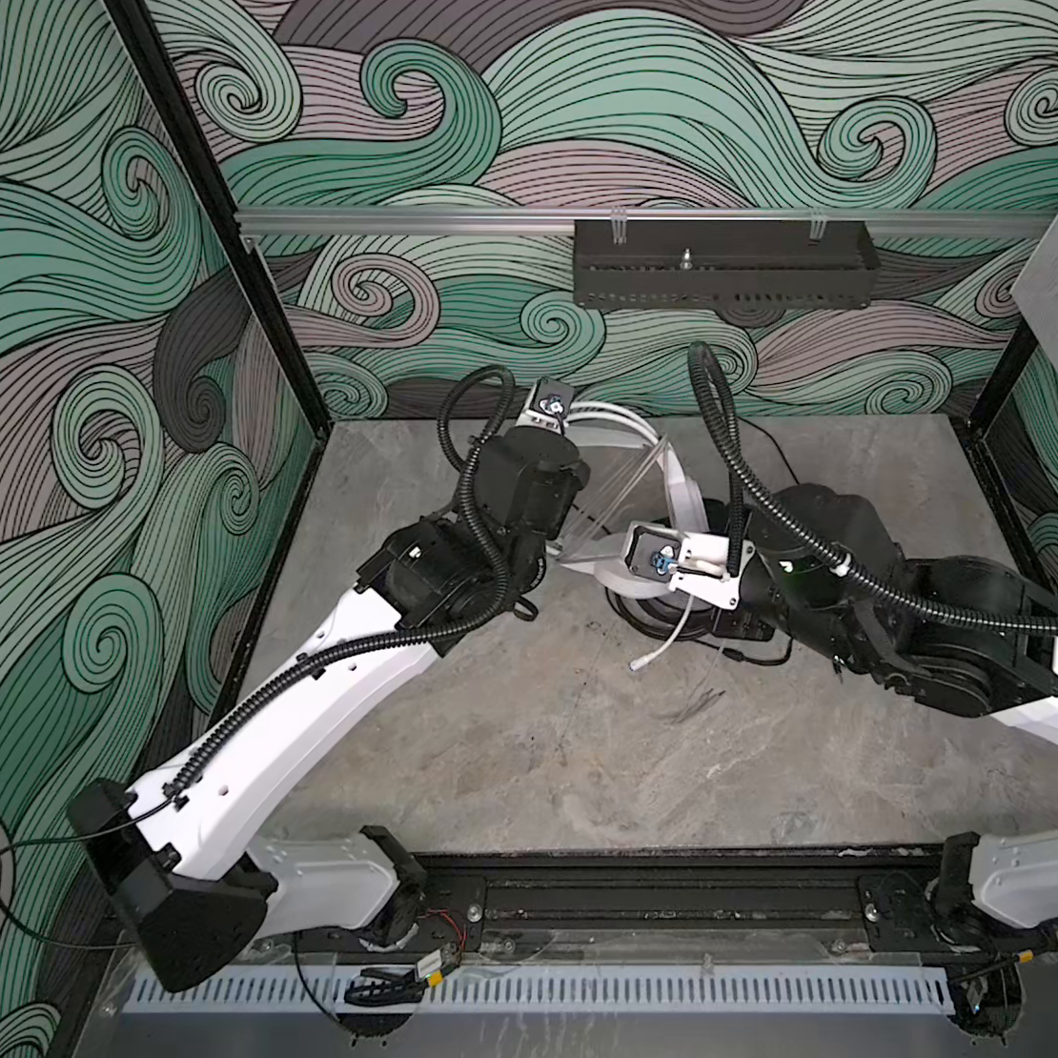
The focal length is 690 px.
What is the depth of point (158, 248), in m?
0.854
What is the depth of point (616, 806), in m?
0.828
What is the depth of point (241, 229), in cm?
97.5
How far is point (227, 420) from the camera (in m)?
1.006
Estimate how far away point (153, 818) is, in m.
0.389
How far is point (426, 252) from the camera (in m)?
1.040
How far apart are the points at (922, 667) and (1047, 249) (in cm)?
82.6
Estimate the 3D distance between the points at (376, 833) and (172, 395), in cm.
59.7
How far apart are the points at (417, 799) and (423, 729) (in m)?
0.085
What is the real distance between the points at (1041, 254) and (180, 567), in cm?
123.0
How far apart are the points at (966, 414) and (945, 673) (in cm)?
104.6
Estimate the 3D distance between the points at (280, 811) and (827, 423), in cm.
102.4
